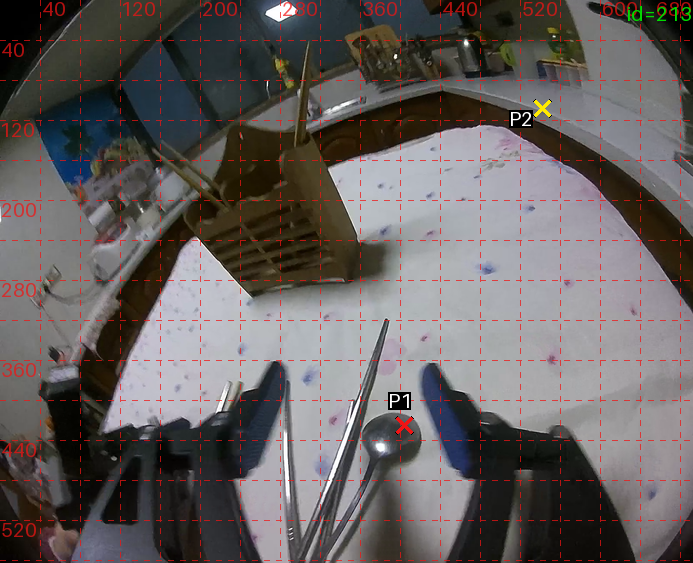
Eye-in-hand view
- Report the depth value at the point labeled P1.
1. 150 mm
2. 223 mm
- 1
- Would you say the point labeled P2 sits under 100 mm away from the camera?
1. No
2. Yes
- 1
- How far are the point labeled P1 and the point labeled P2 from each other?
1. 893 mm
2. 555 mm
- 2
